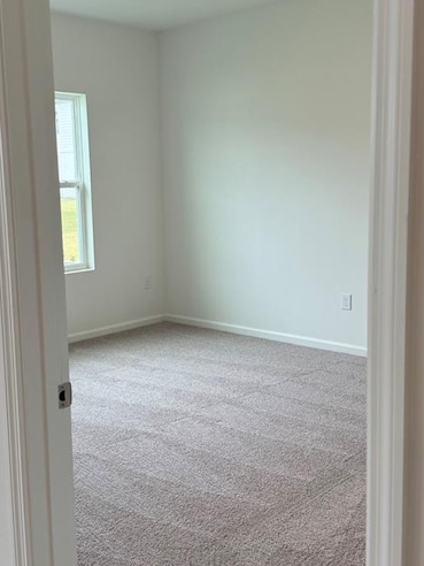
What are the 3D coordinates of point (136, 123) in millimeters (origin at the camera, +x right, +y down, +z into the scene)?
(-654, -1367, 5730)

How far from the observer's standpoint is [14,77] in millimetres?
1298

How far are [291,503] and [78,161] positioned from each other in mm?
3530

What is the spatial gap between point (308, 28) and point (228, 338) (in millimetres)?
2454

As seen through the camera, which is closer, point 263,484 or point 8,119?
point 8,119

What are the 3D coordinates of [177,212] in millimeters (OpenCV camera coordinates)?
(-309, -626, 5940)

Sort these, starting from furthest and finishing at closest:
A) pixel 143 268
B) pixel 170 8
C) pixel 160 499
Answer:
pixel 143 268
pixel 170 8
pixel 160 499

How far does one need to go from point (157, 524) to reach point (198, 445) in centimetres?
79

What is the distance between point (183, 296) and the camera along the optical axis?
6.05 m

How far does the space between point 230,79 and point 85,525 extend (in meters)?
3.83

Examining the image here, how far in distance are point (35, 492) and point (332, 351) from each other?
3.94 metres

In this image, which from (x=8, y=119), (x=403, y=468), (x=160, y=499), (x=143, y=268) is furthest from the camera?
(x=143, y=268)

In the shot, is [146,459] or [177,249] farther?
[177,249]

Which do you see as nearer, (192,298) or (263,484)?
(263,484)

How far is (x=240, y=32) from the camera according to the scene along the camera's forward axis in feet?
17.3

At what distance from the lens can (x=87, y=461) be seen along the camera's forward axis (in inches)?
126

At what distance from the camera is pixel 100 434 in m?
3.55

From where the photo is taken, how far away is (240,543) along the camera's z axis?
2.50m

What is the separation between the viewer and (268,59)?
515cm

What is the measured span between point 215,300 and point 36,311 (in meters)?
4.46

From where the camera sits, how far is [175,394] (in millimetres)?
4196

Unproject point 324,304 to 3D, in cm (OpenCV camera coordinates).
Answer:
(85, 16, 517)

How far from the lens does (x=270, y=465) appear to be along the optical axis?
3.17 meters
